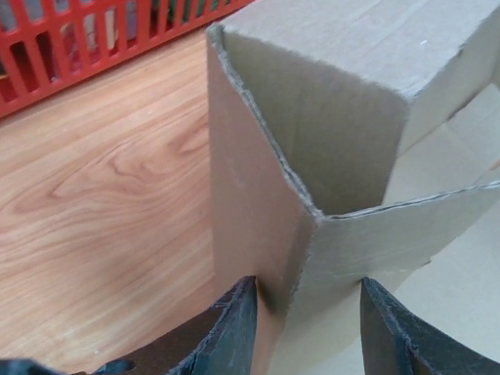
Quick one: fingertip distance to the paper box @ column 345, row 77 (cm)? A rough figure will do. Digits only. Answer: 7
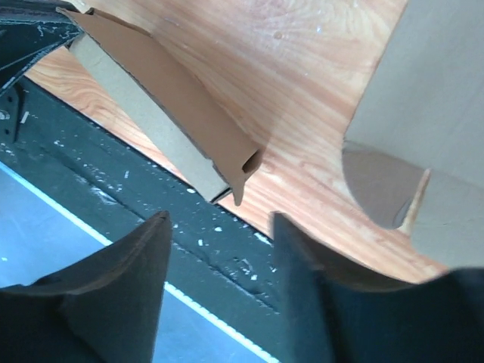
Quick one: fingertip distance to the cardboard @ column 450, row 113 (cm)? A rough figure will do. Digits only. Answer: 17
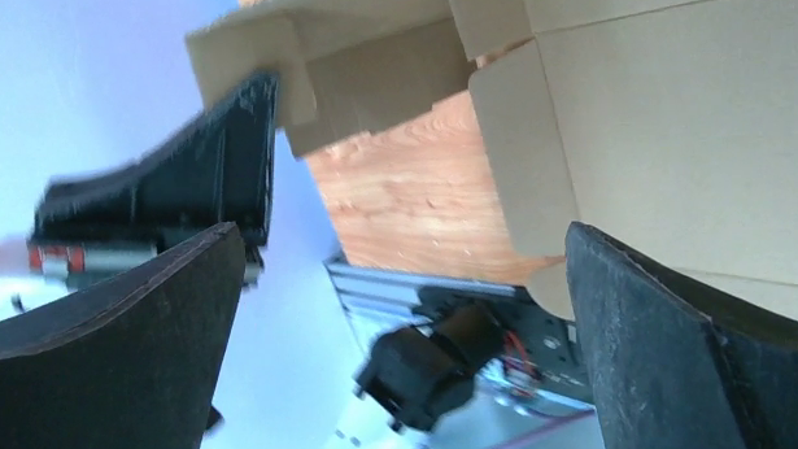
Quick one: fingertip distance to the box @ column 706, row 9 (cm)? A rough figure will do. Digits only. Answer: 27
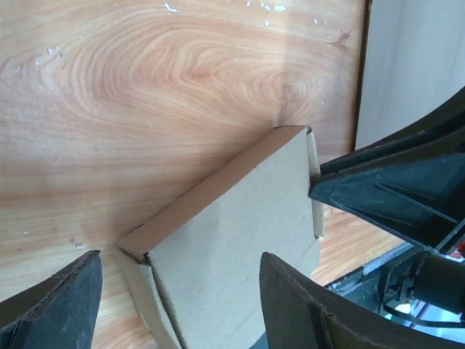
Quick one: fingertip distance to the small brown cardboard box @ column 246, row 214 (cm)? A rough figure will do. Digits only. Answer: 6
